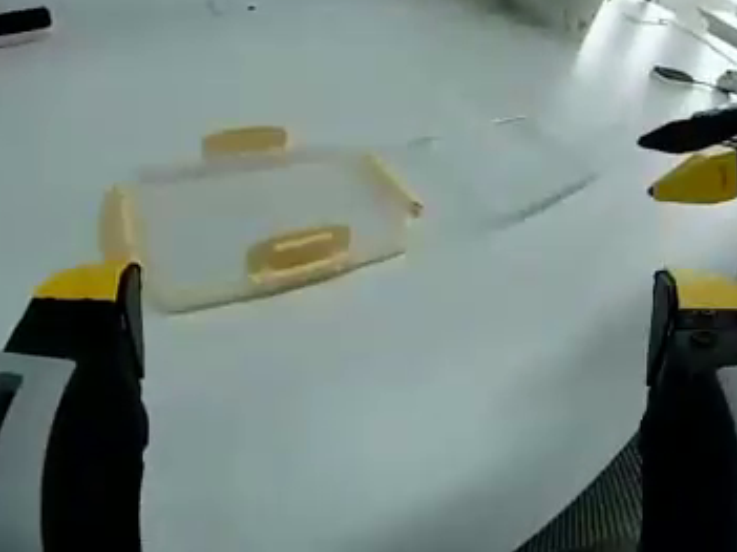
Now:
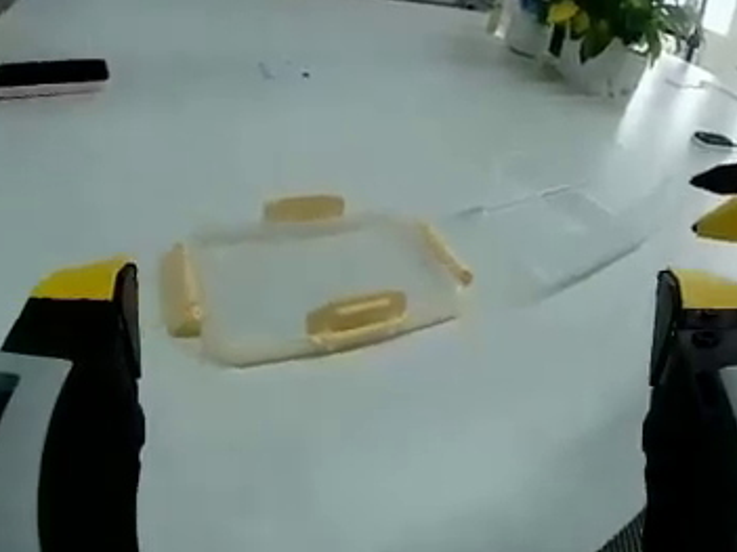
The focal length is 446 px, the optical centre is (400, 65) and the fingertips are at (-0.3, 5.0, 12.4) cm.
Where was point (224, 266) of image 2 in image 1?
[161, 204]
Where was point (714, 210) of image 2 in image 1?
[673, 171]
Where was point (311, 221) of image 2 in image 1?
[252, 153]
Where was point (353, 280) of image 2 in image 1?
[296, 216]
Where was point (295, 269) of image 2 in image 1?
[234, 204]
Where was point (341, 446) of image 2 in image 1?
[289, 393]
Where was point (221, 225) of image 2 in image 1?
[160, 163]
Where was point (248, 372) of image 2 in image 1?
[192, 317]
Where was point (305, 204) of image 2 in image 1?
[245, 136]
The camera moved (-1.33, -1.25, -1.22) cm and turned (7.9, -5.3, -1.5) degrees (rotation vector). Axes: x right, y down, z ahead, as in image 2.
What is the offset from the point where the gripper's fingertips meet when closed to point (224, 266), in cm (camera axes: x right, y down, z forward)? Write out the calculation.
In image 1: (161, 204)
Lens distortion: too large to triangulate
Depth ~ 25.2 cm
Right of the camera ~ -11.4 cm
Down from the camera ~ 13.1 cm
Offset = (right, down, depth) - fingertips = (-11.4, 13.1, 25.2) - (-0.3, 5.0, 12.4) = (-11.1, 8.1, 12.8) cm
Between the fingers? no
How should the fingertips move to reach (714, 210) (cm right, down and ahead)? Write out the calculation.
In image 1: (673, 171)
Lens distortion: too large to triangulate
Depth ~ 19.3 cm
Right of the camera ~ 17.6 cm
Down from the camera ~ 8.1 cm
Offset = (right, down, depth) - fingertips = (17.6, 8.1, 19.3) - (-0.3, 5.0, 12.4) = (17.9, 3.1, 6.9) cm
Between the fingers? no
